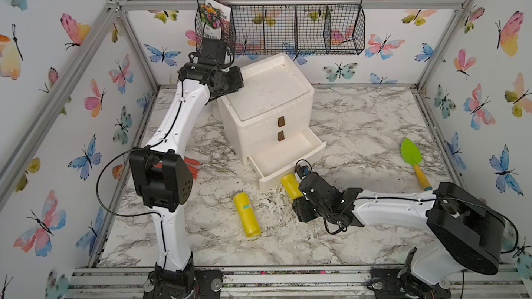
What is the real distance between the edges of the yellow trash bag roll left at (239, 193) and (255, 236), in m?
0.137
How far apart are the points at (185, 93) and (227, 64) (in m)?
0.188
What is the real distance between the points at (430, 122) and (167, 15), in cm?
111.0
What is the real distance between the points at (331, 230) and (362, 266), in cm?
12.3
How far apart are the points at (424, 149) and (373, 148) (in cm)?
18.9
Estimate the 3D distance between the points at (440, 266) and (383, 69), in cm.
81.5
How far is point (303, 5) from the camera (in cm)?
94.2
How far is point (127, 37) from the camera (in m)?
1.032
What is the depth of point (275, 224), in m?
0.859
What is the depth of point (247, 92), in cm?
88.8
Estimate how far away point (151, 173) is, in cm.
54.6
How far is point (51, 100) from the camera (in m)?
0.651
